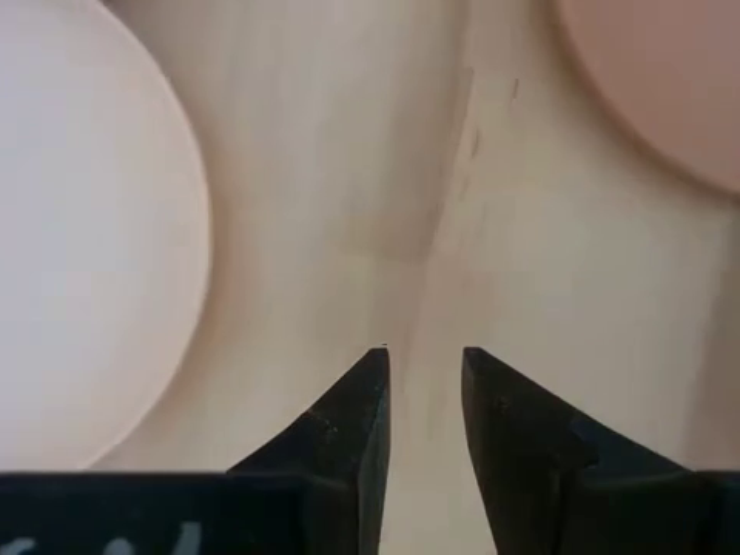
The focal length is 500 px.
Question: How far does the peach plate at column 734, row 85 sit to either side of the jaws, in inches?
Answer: About 4.5 inches right, I think.

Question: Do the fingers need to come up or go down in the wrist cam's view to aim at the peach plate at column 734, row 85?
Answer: It's up.

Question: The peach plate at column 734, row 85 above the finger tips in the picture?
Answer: Yes.

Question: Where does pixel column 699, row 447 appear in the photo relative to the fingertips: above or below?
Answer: In the photo, pixel column 699, row 447 is below the fingertips.

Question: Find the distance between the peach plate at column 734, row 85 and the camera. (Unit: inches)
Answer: It's 7.0 inches away.

